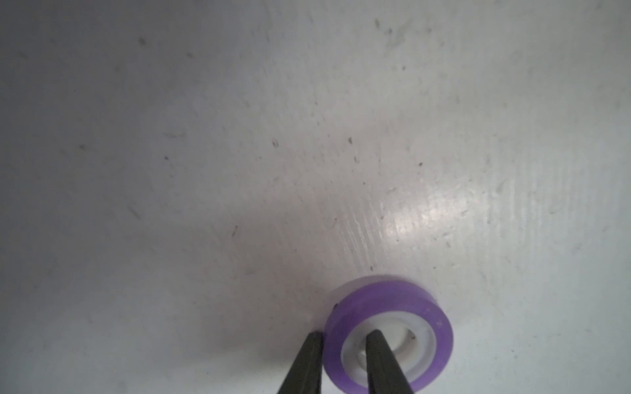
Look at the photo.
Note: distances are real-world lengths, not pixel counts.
The spot at pixel 401,322 and the spot at pixel 336,255 are 4cm apart.
The distance from the camera to the spot at pixel 336,255 is 8cm.
The photo places the spot at pixel 401,322 at a depth of 9cm.
As the crow flies, the spot at pixel 480,263 to the spot at pixel 206,219 is 11cm.
The camera is separated from the spot at pixel 206,219 by 8cm.
Looking through the camera, the spot at pixel 150,209 is about 7cm away.
The spot at pixel 309,370 appears at a camera distance of 7cm.
The camera sees the spot at pixel 508,112 at a depth of 7cm.
